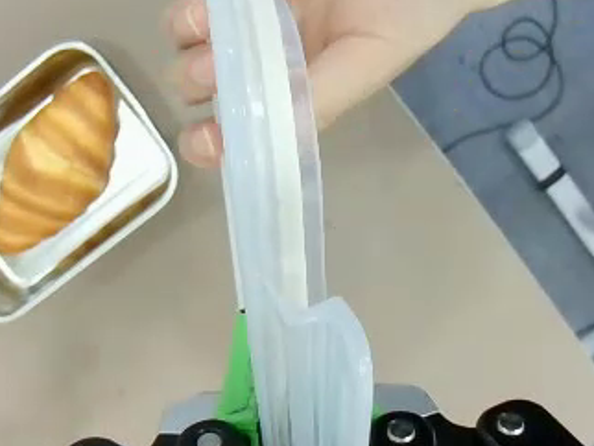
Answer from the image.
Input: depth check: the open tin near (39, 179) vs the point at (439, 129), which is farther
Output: point at (439, 129)
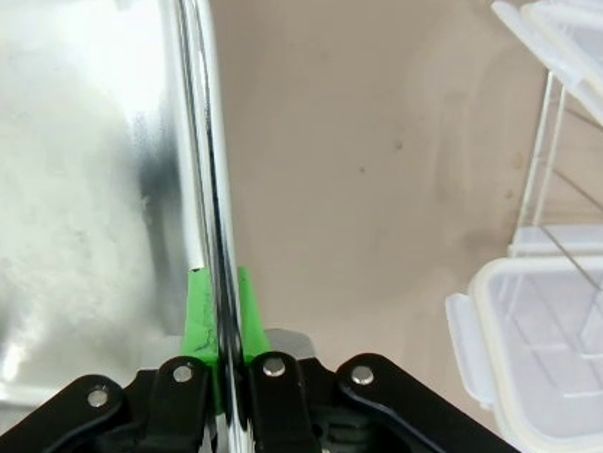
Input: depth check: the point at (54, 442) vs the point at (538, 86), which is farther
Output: point at (538, 86)
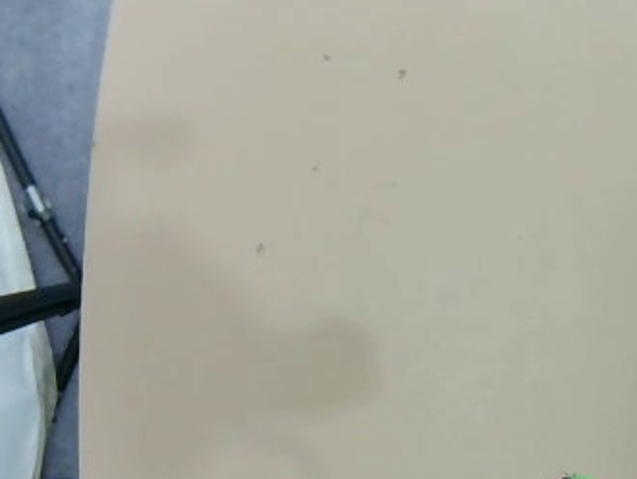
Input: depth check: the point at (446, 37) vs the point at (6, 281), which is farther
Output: point at (6, 281)
